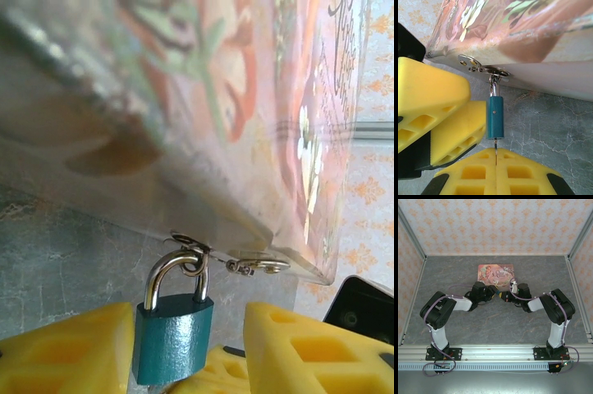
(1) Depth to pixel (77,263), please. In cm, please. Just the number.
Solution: 12.9
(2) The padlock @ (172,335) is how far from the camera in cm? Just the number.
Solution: 9.5
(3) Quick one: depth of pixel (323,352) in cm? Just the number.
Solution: 7.3
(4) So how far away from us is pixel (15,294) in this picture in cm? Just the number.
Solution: 10.6
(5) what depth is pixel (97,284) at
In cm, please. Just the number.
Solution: 14.0
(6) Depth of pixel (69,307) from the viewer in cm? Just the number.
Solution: 12.7
